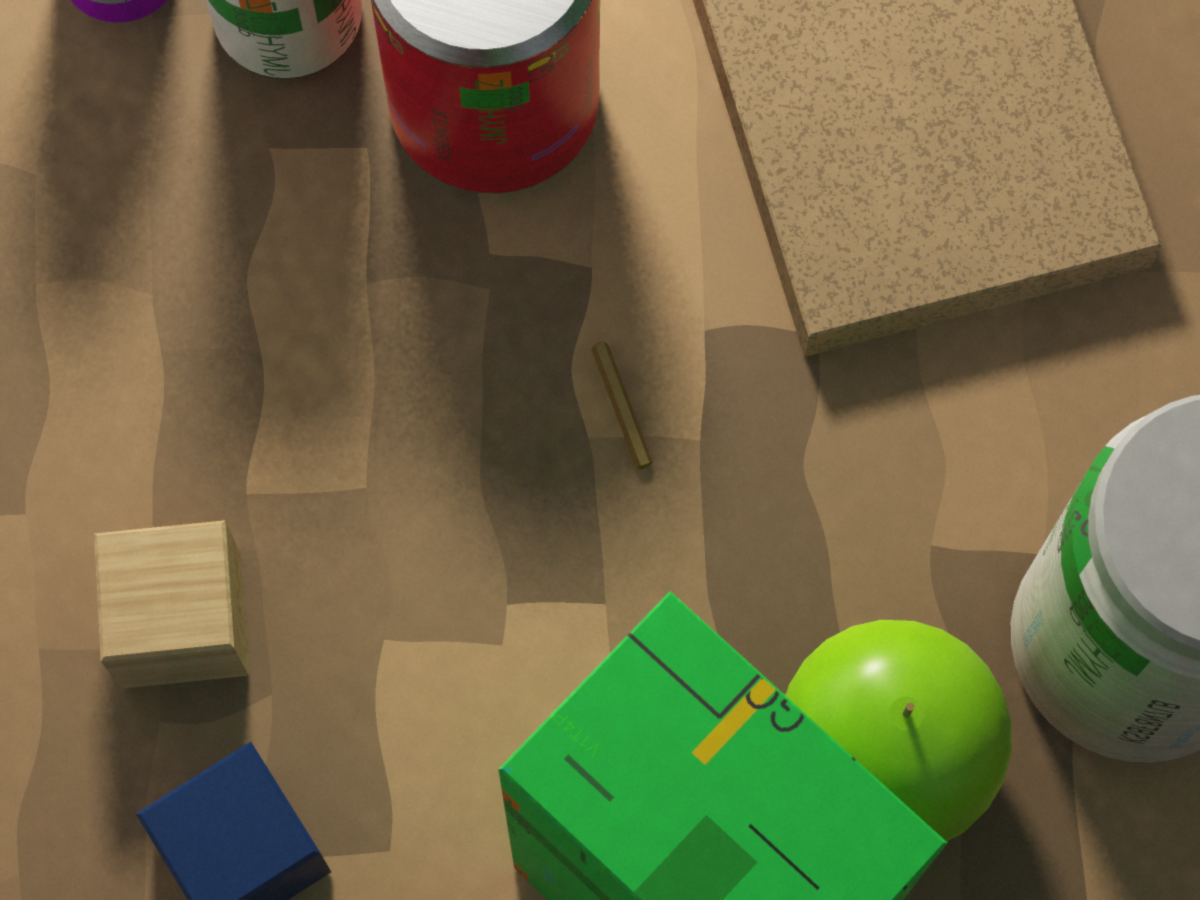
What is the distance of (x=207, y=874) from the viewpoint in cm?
84.1

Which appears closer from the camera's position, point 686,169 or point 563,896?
point 563,896

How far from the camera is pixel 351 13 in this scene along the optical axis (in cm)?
95.0

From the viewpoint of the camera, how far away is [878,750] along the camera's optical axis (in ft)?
2.722

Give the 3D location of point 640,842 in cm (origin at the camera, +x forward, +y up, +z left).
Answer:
(71.5, -10.2, -1.1)

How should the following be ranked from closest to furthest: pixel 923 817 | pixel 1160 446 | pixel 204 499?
pixel 1160 446 → pixel 923 817 → pixel 204 499

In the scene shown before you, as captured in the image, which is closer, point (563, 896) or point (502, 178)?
point (563, 896)

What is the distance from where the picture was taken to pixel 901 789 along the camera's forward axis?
830mm

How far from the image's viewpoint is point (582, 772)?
72.0 centimetres

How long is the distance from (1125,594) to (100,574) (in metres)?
0.323

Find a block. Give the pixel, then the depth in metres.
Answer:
(234, 834), 0.845 metres

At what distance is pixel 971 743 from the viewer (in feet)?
2.737

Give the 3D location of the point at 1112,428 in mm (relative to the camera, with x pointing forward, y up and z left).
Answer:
(930, 7, -174)

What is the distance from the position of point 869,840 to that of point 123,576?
0.908 feet

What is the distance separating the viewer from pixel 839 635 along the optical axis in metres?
0.860

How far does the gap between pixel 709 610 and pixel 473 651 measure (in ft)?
0.261

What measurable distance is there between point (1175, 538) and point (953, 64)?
9.54 inches

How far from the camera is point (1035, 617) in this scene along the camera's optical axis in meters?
0.855

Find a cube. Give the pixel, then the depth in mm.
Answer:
[170,604], 866 mm
